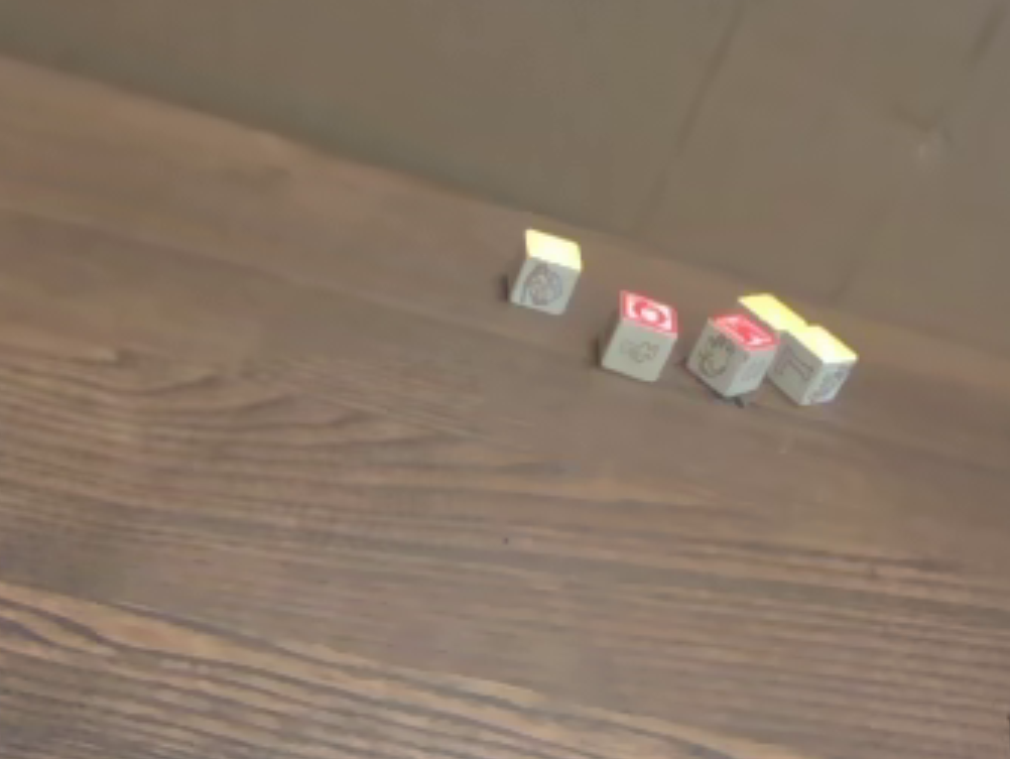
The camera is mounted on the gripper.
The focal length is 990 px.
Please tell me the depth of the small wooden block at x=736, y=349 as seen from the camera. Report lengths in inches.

~19.5 inches

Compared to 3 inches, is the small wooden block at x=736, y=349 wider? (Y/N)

N

